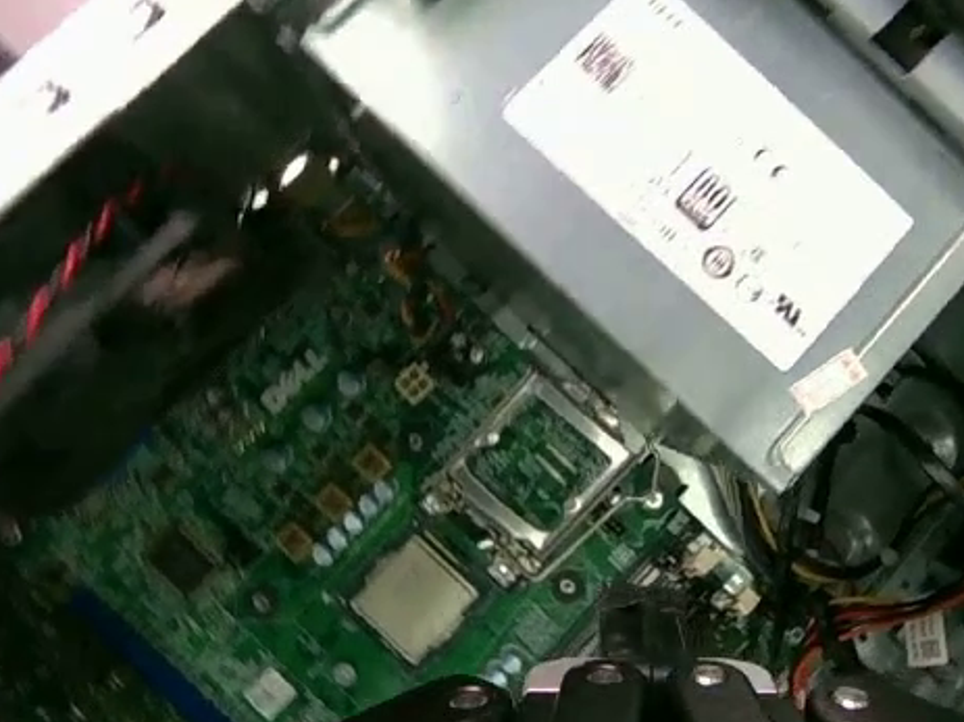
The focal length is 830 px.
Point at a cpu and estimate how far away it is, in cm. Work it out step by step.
Pixel: (417, 598)
Edges: (379, 634), (454, 559)
Apparent size = sqrt((454 - 379)**2 + (634 - 559)**2) = 106 px
True size ~ 3.6 cm
Distance from the camera = focal length * true size / apparent size = 830 * 3.6 / 106 = 28.2 cm
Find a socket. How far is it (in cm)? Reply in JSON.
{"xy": [534, 477], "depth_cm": 29.8}
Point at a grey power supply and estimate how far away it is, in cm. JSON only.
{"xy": [656, 182], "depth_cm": 16.7}
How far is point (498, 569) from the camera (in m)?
0.29
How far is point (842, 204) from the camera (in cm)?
17.1
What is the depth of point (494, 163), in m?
0.16
